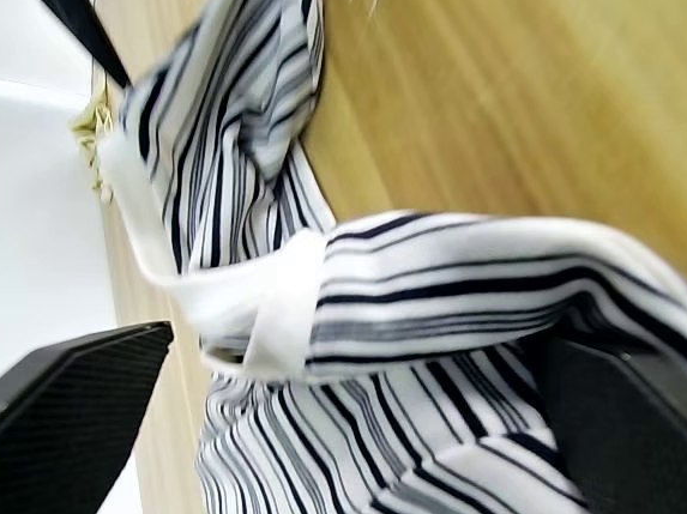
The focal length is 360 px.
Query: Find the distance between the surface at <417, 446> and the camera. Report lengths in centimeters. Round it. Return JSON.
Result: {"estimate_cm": 9}
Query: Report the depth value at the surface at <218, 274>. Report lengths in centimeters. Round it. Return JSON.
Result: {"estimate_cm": 11}
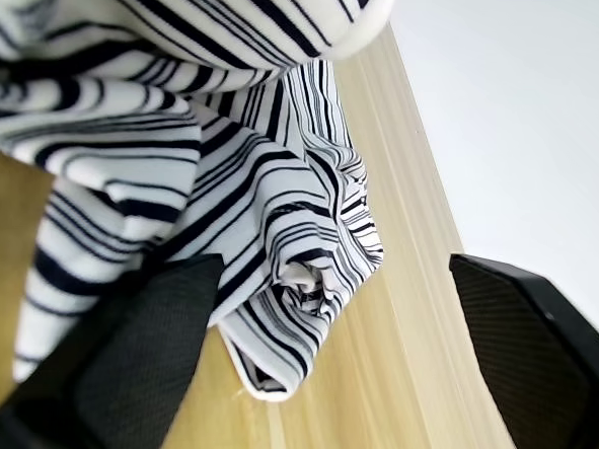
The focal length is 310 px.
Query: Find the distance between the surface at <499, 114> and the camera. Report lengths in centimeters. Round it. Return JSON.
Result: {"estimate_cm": 54}
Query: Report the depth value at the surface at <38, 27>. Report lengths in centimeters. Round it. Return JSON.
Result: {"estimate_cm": 7}
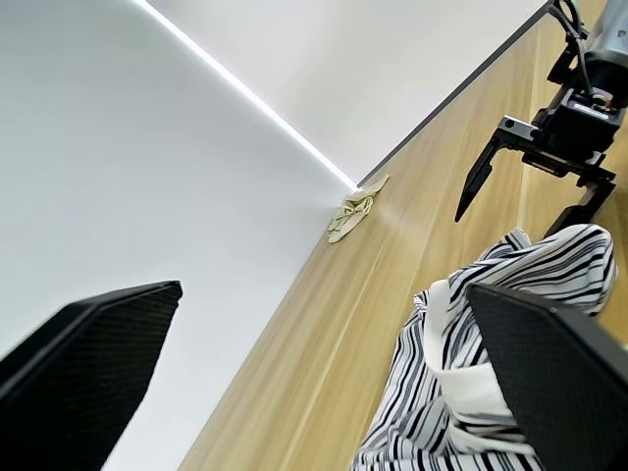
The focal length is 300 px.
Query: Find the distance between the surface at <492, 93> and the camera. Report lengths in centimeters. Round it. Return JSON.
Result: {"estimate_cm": 60}
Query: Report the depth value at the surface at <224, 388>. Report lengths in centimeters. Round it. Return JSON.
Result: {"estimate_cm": 73}
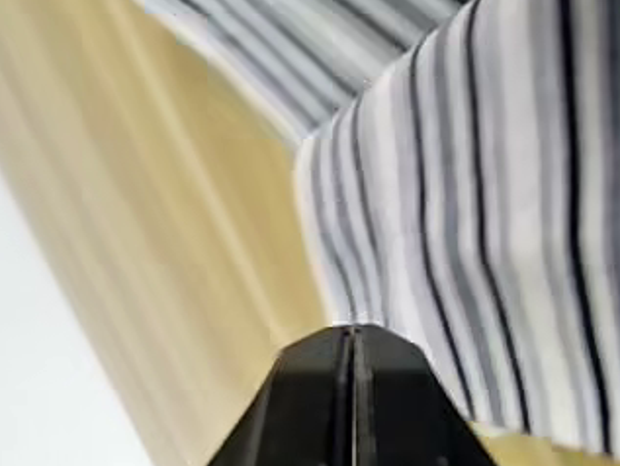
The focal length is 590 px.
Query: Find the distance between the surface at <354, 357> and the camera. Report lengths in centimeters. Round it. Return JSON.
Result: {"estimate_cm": 8}
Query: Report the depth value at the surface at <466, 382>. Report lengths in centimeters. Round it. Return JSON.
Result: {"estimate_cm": 17}
